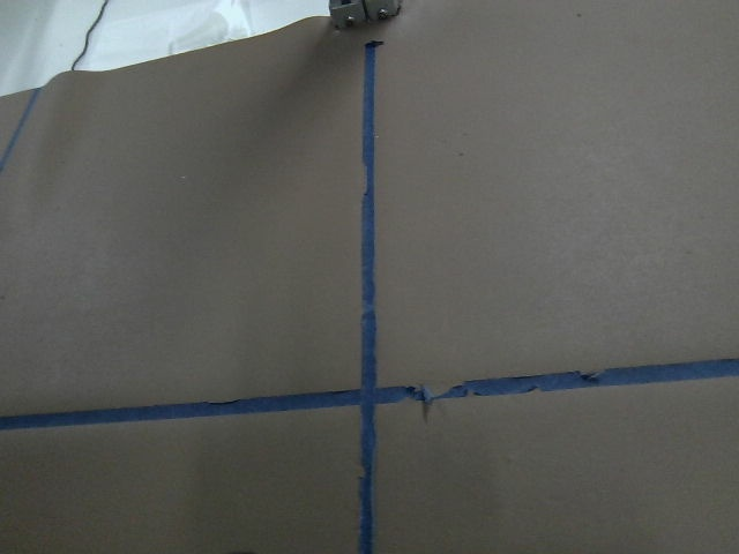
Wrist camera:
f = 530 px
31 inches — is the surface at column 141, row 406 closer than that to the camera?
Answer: yes
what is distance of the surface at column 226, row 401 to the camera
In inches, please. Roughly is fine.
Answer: 14 inches
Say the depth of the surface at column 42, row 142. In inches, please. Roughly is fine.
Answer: 22 inches
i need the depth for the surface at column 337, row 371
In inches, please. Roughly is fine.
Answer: 14 inches
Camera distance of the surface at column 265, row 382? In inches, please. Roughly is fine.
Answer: 14 inches
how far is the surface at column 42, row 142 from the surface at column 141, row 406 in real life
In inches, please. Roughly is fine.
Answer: 14 inches
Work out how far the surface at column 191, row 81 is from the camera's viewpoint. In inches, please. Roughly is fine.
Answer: 22 inches
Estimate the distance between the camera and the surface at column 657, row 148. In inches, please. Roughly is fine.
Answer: 15 inches
